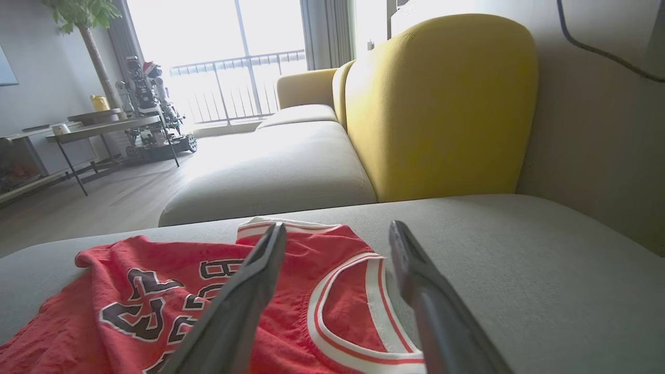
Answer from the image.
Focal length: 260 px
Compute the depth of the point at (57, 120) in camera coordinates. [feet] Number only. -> 7.4
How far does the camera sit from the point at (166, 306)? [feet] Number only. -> 0.8
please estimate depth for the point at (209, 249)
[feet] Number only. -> 1.0
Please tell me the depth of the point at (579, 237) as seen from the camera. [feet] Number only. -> 1.1
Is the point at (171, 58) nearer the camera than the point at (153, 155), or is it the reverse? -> point at (153, 155)
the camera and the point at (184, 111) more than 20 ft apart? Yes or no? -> no
